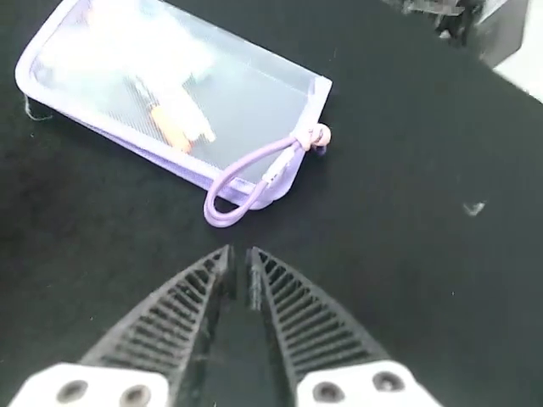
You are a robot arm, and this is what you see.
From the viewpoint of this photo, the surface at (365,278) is 12.1 inches away.
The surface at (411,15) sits 16.6 inches from the camera.
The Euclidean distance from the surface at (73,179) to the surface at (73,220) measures 1.2 inches.
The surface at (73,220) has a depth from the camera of 10.7 inches.
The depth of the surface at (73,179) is 11.0 inches.
